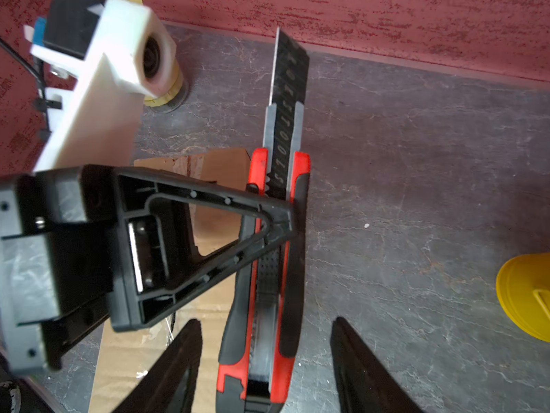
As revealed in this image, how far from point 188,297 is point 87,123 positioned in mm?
86

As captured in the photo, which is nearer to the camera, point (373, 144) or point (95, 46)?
point (95, 46)

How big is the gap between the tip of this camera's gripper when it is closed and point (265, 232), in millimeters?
39

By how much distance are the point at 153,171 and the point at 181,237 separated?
37 mm

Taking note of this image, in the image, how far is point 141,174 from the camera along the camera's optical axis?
9.4 centimetres

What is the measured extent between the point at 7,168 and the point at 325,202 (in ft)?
2.23

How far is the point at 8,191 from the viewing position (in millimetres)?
68

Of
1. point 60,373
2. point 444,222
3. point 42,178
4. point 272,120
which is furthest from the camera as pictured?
point 60,373

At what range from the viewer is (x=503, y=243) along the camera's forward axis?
0.32 meters

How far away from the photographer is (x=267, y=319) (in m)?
0.12

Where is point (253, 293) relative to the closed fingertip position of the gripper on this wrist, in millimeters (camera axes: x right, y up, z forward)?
(-5, 7, 24)

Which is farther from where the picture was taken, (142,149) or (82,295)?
(142,149)

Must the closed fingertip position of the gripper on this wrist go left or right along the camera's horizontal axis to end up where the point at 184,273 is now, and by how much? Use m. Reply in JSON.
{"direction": "left", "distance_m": 0.038}

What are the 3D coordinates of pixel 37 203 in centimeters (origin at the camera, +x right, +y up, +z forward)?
(-8.0, 0.1, 7.4)

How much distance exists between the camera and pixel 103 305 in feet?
0.32

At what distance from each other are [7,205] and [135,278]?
0.05m

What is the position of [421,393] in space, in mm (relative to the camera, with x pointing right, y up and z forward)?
(171, -205, 289)

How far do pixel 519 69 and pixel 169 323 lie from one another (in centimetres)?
58.7

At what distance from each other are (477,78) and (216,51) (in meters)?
0.49

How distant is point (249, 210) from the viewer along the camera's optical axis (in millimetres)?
108

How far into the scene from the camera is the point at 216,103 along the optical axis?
463 millimetres

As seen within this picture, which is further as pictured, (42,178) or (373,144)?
(373,144)

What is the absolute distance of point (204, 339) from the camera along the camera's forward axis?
0.19m

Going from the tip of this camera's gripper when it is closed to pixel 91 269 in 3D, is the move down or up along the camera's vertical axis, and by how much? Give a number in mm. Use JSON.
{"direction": "up", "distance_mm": 25}

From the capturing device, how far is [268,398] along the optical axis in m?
0.12

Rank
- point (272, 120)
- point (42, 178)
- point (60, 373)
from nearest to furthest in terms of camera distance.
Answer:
point (42, 178) → point (272, 120) → point (60, 373)

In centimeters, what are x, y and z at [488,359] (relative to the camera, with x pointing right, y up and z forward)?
(24.8, -16.6, 28.8)
